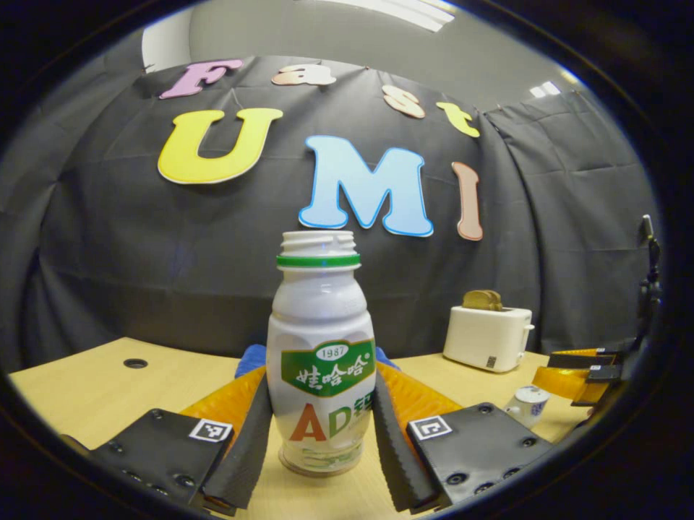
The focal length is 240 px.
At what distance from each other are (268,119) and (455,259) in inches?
28.98

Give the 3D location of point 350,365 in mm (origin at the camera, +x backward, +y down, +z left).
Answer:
(-91, 52, -3)

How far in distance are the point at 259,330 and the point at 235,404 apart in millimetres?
439

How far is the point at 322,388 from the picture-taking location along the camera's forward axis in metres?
0.085

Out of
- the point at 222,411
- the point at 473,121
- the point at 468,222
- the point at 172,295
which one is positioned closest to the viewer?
the point at 222,411

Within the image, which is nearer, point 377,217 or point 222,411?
point 222,411

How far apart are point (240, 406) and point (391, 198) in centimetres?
61.5

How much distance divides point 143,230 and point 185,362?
1.256ft

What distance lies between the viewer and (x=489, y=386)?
0.362 m

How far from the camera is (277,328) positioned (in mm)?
94

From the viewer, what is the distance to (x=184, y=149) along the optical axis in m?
0.451

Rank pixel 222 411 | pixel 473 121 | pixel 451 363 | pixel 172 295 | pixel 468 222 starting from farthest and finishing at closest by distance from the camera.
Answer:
pixel 473 121, pixel 468 222, pixel 451 363, pixel 172 295, pixel 222 411

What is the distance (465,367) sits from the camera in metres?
0.488

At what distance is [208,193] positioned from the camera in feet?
1.534

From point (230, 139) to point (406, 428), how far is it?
2.330 feet

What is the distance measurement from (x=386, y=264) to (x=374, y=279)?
53mm

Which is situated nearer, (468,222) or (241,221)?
(241,221)

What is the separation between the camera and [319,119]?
0.582m

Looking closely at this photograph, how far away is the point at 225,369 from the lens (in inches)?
15.69

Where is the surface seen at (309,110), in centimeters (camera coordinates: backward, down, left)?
(-57.7, -53.4, 9.8)

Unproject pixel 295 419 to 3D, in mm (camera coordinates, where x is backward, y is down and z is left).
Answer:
(-89, 93, 23)

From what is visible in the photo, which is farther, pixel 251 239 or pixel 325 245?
pixel 251 239

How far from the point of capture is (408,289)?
0.598 meters
